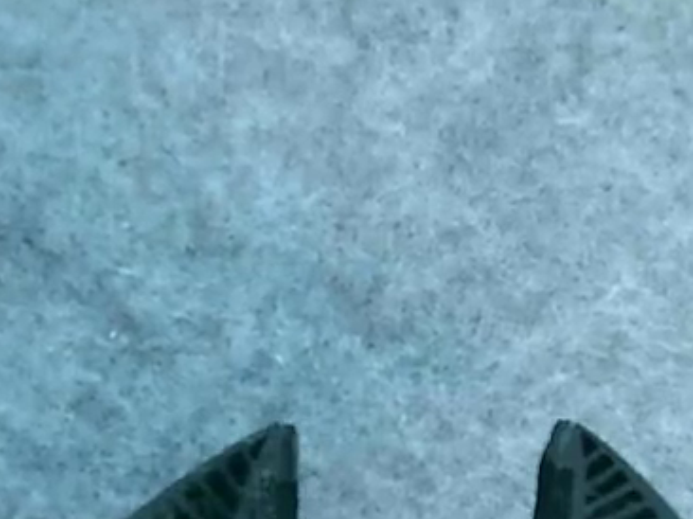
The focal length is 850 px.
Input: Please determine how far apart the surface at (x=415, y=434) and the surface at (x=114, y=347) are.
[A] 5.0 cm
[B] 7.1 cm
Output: [A]
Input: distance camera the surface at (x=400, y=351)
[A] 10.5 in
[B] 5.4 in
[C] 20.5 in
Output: [B]
